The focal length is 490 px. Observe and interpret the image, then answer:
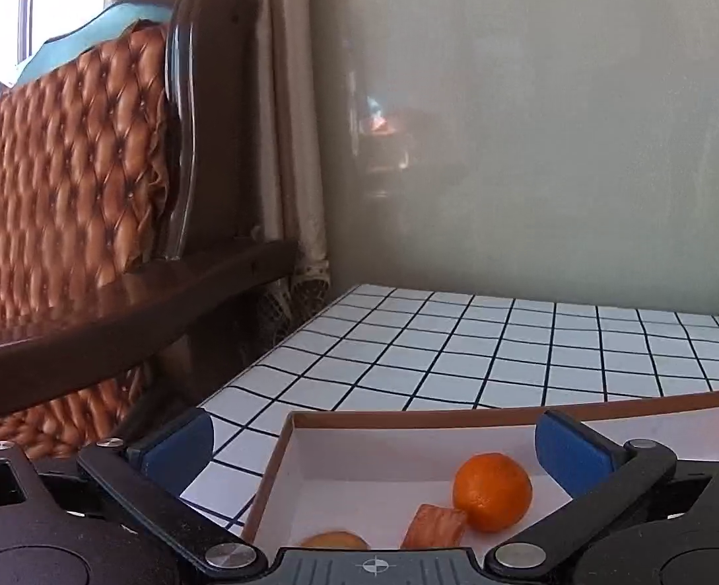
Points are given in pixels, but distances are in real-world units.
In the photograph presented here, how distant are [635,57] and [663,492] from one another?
0.547m

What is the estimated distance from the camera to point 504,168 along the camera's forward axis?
55.9cm

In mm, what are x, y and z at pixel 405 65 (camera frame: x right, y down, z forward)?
(56, -282, 567)

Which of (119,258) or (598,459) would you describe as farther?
(119,258)

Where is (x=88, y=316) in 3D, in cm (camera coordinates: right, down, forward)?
(-21.5, 1.9, 35.0)

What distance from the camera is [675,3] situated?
1.342ft

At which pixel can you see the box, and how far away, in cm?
(304,472), 26.4 cm

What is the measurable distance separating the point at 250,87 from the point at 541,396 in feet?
1.608

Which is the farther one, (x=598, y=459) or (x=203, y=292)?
(x=203, y=292)

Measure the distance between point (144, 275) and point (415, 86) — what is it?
384 mm

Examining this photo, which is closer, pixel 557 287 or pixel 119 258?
pixel 119 258

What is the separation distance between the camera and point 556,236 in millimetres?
554

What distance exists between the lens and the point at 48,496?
6.7 centimetres

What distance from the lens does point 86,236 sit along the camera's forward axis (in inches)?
20.93

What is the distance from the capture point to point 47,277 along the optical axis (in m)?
0.568

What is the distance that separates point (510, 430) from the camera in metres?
0.250

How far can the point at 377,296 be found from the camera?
1.920 ft

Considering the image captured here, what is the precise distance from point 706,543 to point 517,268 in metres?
0.554
